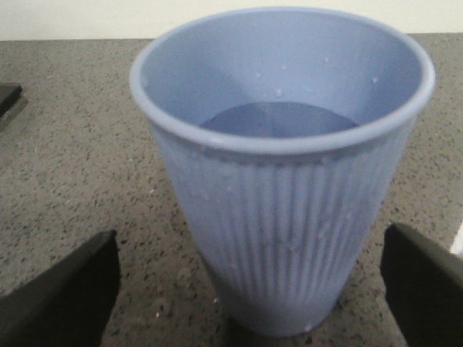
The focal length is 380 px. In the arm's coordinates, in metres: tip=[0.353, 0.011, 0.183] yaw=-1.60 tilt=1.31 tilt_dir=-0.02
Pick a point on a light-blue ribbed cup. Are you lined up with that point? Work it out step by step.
Light-blue ribbed cup: at (290, 205)
Going straight down, the gripper lands at: (257, 269)
Error right in the picture ≈ 0.010 m
Error up in the picture ≈ -0.011 m (as if seen from straight overhead; perspective puts the point's pixel above the landing spot)
Picture right, in the arm's axes = (cos(yaw), sin(yaw)) = (cos(-1.60), sin(-1.60)) = (-0.029, -1.000)
Picture up, in the arm's axes = (-sin(yaw), cos(yaw)) = (1.000, -0.029)
Move = error right × picture right + error up × picture up = 0.010 × (-0.029, -1.000) + (-0.011) × (1.000, -0.029) = (-0.011, -0.010) m
Goal = tip + move = (0.353, 0.011) + (-0.011, -0.010) = (0.342, 0.001) m
Length of the move = √((-0.011)² + (-0.010)²) = 0.015 m
Lined up (within 0.02 m)? 0.015 < 0.02, so yes
